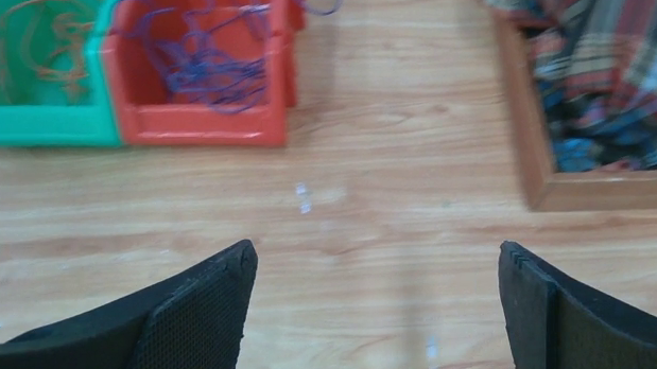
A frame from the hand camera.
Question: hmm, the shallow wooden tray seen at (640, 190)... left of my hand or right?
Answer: Right

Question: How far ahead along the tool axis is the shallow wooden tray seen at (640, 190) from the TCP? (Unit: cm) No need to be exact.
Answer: About 12cm

